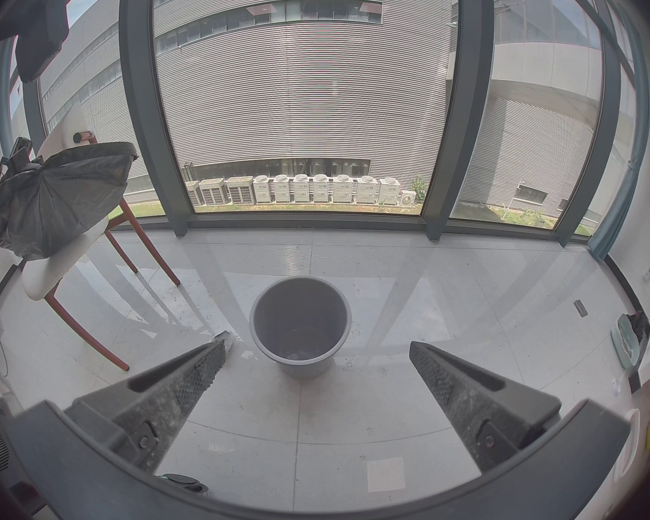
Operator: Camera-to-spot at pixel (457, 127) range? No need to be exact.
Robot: 672 mm.
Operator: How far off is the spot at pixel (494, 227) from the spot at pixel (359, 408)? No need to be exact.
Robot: 1302 mm.
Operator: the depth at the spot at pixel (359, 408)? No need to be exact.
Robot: 467 mm.
